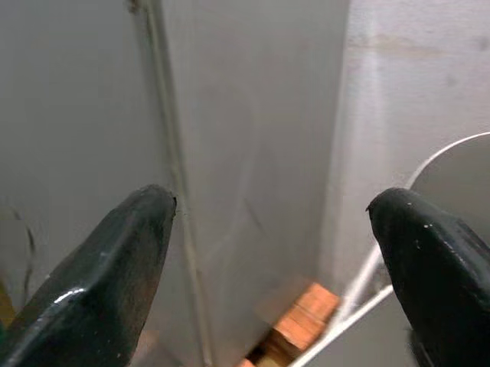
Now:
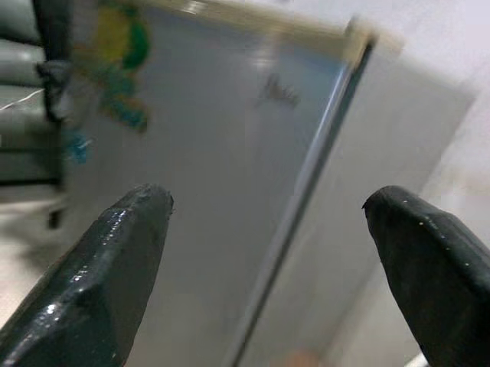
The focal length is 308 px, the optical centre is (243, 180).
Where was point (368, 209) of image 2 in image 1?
on the gripper
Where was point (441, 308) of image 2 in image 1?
on the gripper
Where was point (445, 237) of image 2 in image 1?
on the gripper
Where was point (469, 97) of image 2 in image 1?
out of view
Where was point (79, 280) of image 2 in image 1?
on the gripper
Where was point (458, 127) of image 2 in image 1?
out of view
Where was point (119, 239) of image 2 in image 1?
on the gripper
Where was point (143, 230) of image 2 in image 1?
on the gripper
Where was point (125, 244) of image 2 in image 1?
on the gripper
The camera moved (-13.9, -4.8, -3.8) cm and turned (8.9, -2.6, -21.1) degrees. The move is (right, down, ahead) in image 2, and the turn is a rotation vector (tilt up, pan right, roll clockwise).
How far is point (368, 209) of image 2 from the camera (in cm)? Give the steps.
Same point in image 1: it moves with the camera, so can't triangulate
Depth by eye ≈ 10.2 cm
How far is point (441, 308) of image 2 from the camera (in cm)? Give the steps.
Same point in image 1: it moves with the camera, so can't triangulate
Depth by eye ≈ 6.6 cm
